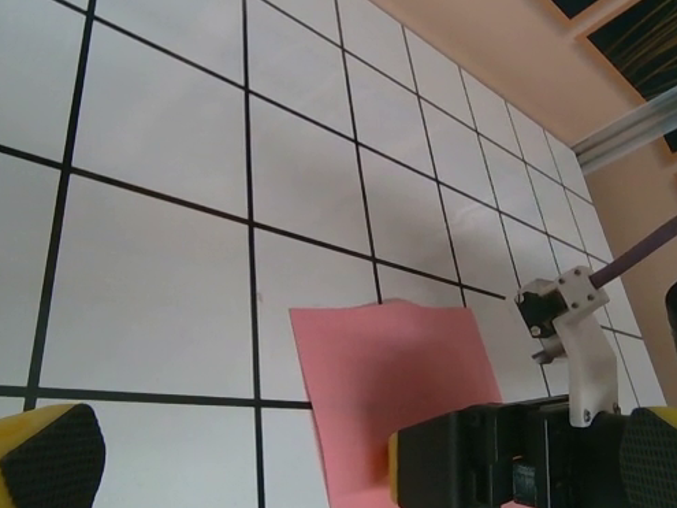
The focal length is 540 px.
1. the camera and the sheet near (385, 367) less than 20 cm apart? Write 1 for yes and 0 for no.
0
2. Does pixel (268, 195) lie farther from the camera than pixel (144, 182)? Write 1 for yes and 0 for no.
1
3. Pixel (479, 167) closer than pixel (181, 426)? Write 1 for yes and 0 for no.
0
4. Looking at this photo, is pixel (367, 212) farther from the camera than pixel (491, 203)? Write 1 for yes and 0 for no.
0
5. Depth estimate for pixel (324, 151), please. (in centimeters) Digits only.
38.3
